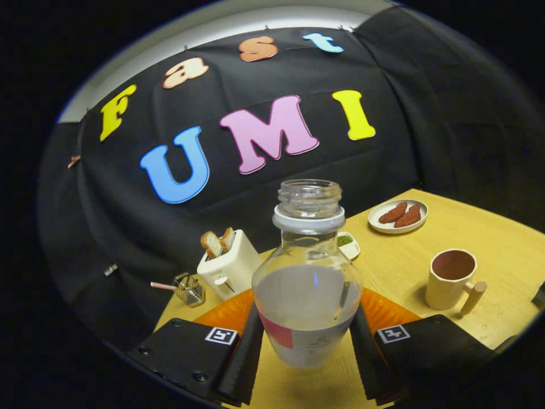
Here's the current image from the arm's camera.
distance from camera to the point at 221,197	28.7 inches
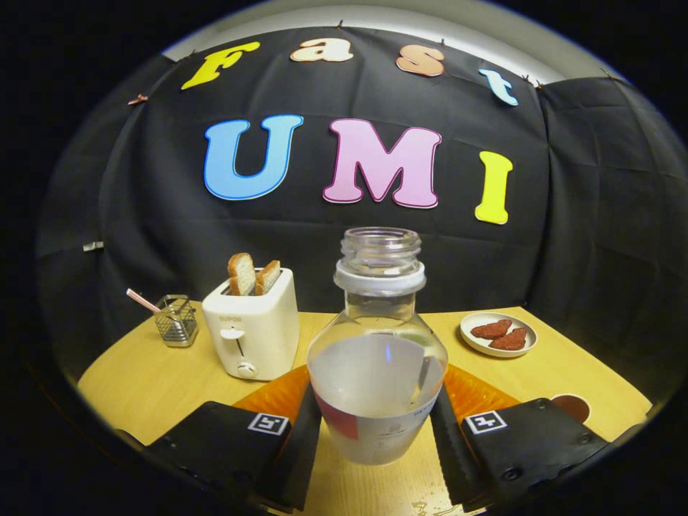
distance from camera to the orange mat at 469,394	3.1 inches
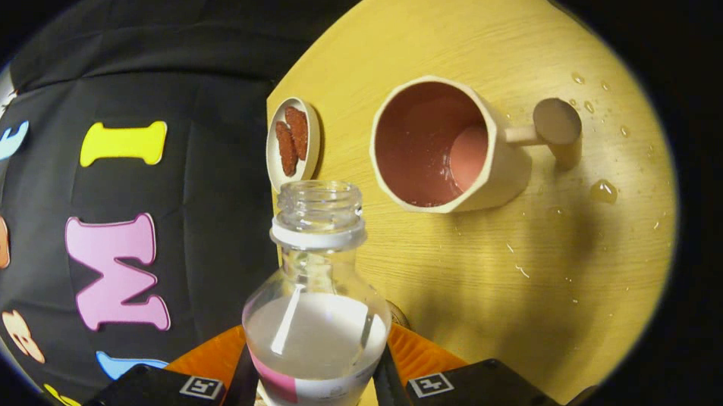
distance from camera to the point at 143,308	15.3 inches
